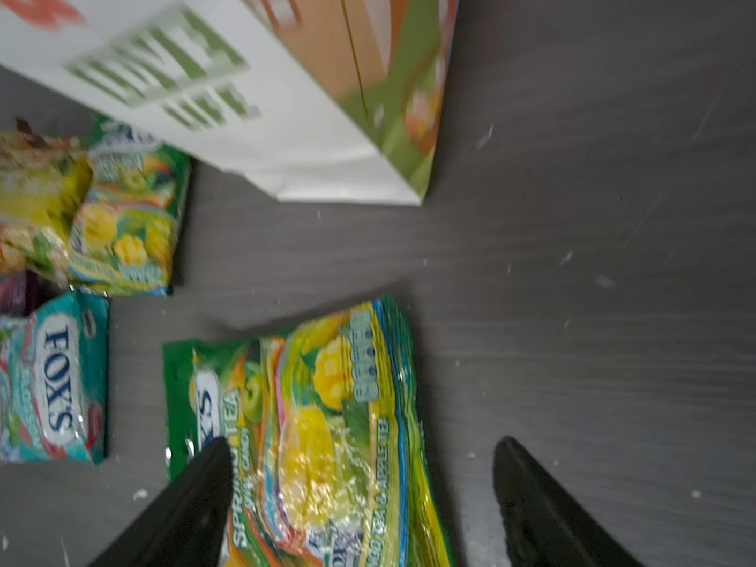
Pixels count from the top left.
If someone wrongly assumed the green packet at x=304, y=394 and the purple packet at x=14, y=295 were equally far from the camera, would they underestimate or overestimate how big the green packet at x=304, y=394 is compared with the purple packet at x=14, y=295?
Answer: overestimate
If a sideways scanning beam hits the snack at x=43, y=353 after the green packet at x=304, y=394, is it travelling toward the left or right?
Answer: left
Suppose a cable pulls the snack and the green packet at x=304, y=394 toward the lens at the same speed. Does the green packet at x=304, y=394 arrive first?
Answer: yes
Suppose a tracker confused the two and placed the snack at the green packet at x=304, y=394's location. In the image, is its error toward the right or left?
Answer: right
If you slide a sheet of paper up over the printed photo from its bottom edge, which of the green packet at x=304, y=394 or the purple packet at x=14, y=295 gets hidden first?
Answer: the green packet
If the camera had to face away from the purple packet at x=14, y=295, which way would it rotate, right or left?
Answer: right
